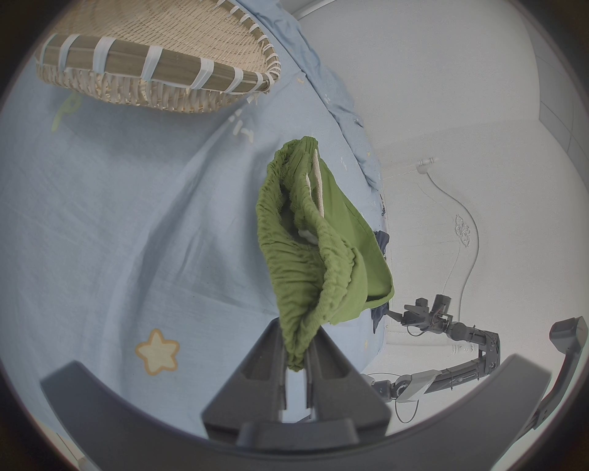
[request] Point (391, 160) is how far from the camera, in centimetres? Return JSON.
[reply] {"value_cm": 137.4}
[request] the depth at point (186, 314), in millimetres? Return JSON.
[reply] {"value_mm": 104}
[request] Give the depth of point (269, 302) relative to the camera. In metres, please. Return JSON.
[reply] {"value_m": 0.176}
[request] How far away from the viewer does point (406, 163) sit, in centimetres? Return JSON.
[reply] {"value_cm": 123.2}
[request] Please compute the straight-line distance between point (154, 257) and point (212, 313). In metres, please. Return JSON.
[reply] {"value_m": 0.067}
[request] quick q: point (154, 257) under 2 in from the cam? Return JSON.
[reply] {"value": false}
